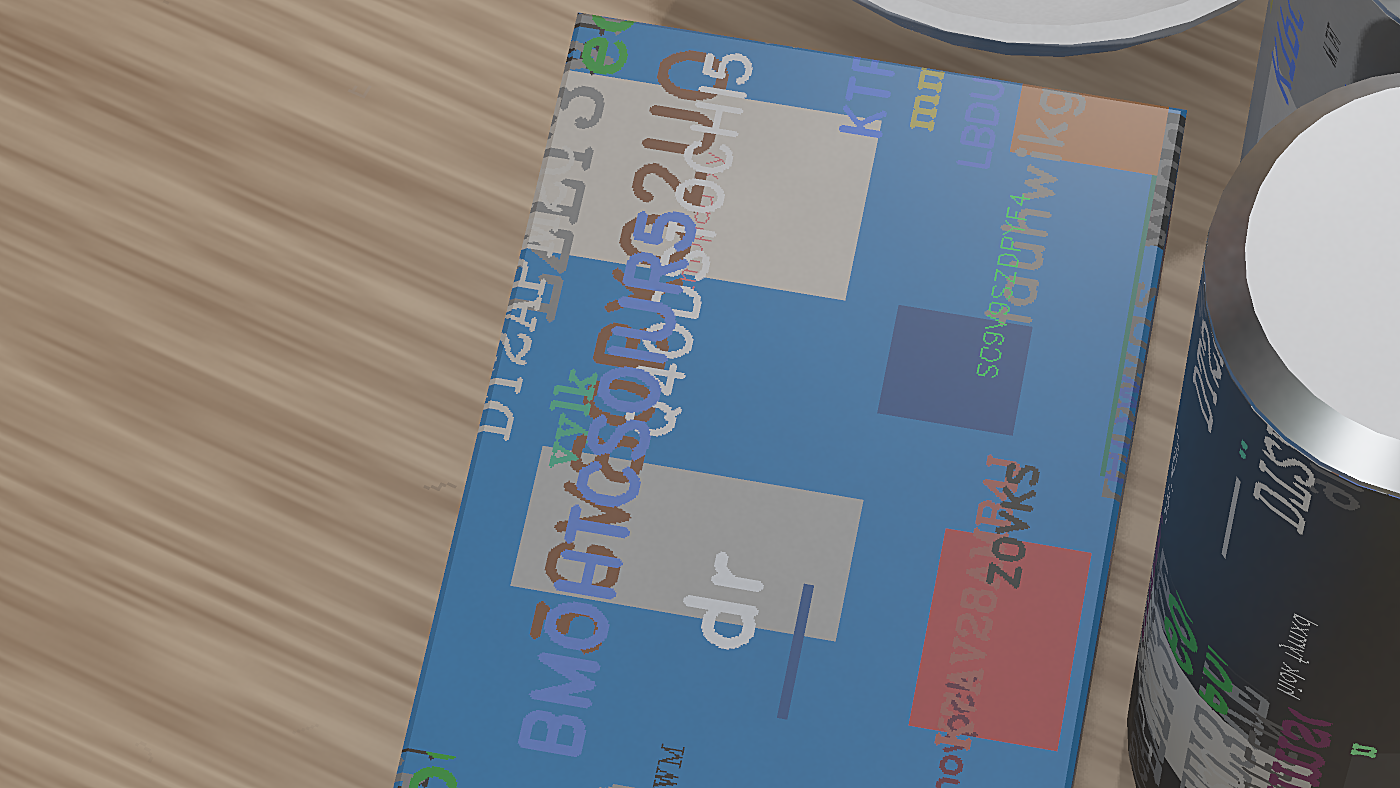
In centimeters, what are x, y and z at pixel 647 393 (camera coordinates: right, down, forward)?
(-0.7, 0.0, 63.6)

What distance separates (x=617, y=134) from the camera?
2.144ft

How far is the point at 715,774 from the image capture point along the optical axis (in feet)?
2.01

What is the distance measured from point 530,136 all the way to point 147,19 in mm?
58

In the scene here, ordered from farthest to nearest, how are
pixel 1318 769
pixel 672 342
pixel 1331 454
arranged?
pixel 672 342 > pixel 1318 769 > pixel 1331 454

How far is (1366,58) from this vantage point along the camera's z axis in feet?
1.90

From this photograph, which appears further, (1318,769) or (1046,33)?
(1046,33)

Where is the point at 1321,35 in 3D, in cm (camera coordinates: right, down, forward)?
(7.3, -4.2, 58.7)

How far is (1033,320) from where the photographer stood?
25.21 inches

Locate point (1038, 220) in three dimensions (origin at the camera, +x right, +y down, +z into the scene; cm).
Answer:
(4.4, -2.3, 64.7)

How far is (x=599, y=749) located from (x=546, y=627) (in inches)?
0.71

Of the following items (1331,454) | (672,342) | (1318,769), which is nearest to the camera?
(1331,454)

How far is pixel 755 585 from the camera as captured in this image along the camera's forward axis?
62.4 centimetres

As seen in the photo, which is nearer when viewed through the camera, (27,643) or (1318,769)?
(1318,769)

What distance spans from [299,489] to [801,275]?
0.08 m

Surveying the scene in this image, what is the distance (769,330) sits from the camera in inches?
25.20

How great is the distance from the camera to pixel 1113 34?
0.67m

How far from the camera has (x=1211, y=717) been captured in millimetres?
600

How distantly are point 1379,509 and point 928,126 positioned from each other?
139mm

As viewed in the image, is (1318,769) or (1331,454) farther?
(1318,769)

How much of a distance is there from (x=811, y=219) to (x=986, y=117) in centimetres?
2.8

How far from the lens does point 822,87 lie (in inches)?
25.85
